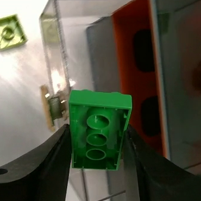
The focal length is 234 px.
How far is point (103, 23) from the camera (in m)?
0.26
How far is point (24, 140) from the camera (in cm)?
29.9
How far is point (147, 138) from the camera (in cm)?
26.6
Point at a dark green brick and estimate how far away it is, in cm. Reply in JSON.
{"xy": [98, 129], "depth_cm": 13.1}
